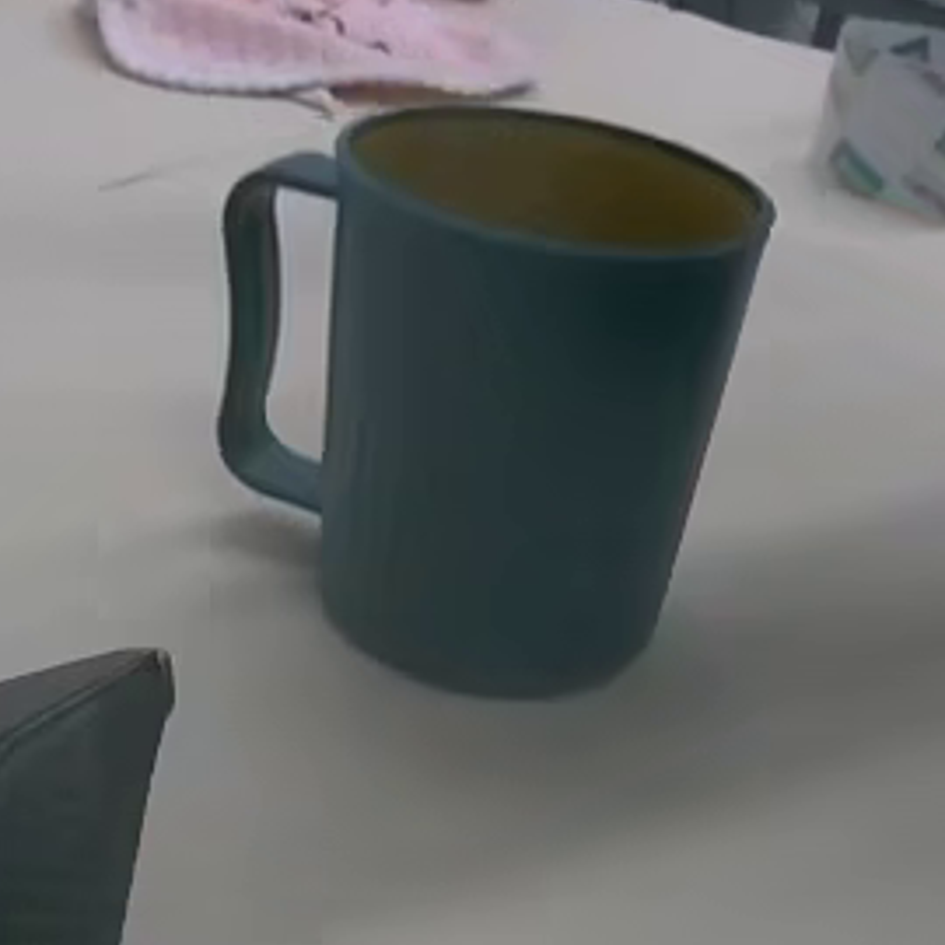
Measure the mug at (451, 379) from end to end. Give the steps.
Physical size: about 10.6 cm
Edge pixels: (371, 656), (528, 114)
Size in the image = sqrt((528 - 371)^2 + (656 - 114)^2) = 564 px
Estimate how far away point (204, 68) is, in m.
0.542
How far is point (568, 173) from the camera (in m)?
0.261
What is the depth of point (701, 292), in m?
0.223
